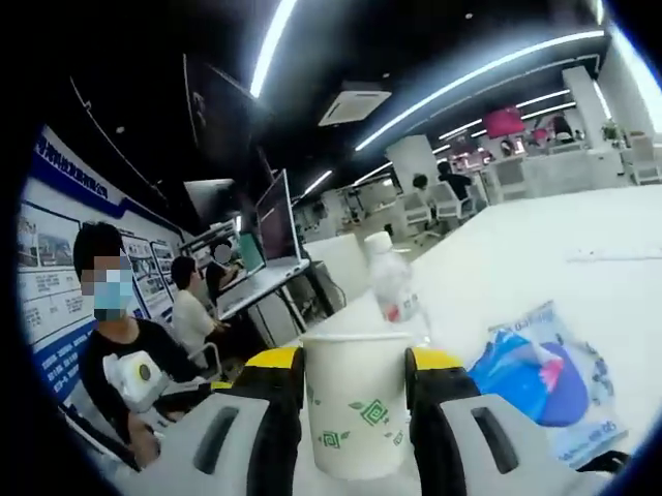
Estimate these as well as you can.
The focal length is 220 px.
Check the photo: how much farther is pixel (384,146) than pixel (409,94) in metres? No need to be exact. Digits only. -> 1.8
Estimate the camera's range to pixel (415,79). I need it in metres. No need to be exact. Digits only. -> 2.7
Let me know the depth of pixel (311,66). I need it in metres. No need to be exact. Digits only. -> 1.8
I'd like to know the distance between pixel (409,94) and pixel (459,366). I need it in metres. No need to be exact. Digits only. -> 4.4
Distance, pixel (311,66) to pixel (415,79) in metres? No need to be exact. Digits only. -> 1.9
